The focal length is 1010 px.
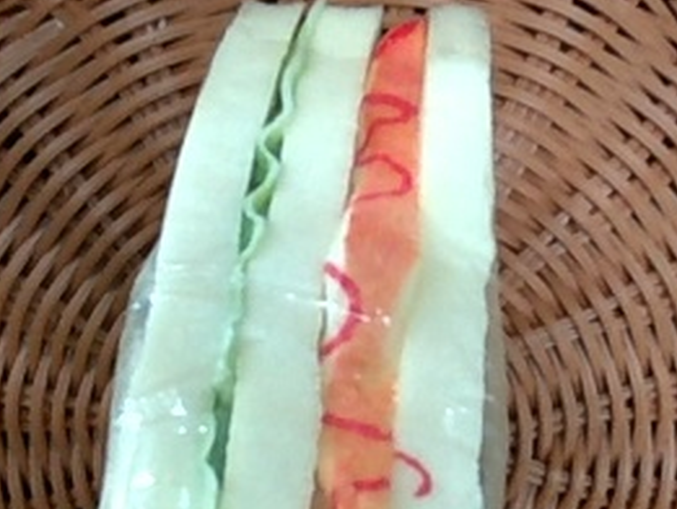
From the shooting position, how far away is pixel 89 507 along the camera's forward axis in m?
0.221

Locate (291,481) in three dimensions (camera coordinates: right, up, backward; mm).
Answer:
(-6, -29, -130)

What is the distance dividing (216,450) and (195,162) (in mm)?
46

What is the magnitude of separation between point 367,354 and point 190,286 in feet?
0.089

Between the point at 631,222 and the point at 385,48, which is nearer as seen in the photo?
the point at 385,48

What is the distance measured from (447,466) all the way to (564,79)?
0.097 metres

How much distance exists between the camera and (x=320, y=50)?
168mm

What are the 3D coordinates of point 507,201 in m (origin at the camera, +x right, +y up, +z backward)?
(0.035, 0.011, -0.208)

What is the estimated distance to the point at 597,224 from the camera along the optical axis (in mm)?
208

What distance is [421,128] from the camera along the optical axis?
0.518 ft

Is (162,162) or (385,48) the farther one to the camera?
(162,162)

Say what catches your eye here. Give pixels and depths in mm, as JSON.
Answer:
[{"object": "sandwich", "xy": [317, 476], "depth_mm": 131}]

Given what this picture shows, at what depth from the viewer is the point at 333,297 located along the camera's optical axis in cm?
14.2

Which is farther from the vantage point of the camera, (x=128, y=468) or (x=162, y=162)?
(x=162, y=162)

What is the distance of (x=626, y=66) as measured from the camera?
202 mm

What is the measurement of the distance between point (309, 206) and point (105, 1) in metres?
0.078

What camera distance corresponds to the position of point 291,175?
0.153 meters

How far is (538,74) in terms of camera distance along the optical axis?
7.88 inches
